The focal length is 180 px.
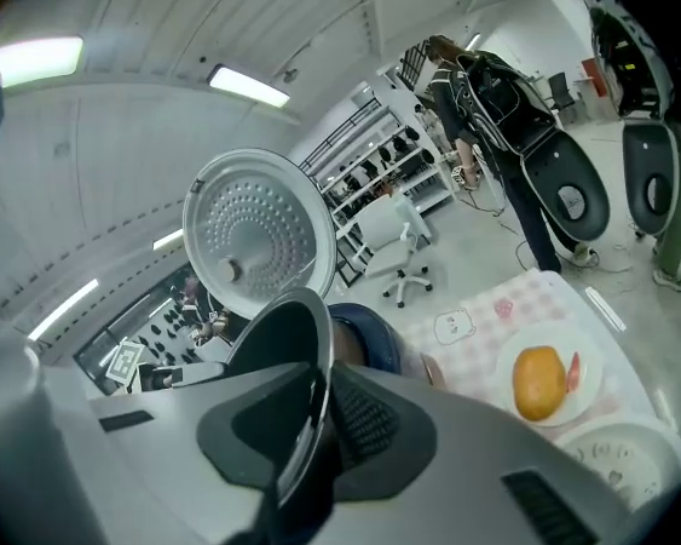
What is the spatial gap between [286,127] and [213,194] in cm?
377.2

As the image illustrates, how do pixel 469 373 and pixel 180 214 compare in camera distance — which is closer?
pixel 469 373

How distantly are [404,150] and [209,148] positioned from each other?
9.296 feet

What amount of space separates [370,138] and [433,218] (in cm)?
172.8

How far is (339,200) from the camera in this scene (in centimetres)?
352.9

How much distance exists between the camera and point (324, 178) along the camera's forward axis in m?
3.225

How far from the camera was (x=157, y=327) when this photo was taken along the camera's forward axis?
109.09 inches

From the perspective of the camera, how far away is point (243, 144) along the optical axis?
2425 mm

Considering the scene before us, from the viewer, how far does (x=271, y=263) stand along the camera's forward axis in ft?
0.867

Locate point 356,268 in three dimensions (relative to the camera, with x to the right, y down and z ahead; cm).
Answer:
(25.7, -6.9, 297.4)

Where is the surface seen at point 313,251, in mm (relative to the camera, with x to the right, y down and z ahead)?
(-36, -29, 246)

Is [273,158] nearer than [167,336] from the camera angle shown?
Yes

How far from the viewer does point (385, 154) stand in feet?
8.179

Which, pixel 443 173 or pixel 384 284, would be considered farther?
pixel 443 173

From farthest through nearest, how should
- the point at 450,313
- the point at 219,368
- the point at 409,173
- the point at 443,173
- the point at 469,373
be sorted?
the point at 409,173 → the point at 443,173 → the point at 450,313 → the point at 469,373 → the point at 219,368

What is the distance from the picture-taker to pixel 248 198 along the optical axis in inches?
8.89

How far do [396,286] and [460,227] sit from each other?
3.591ft

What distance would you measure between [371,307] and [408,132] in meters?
2.504

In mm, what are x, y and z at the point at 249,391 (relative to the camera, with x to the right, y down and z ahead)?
(-38, 52, 65)

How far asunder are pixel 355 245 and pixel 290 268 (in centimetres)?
227.1

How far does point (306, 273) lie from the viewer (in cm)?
26.1

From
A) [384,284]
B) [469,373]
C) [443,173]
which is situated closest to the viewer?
[469,373]

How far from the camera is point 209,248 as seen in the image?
0.268 m
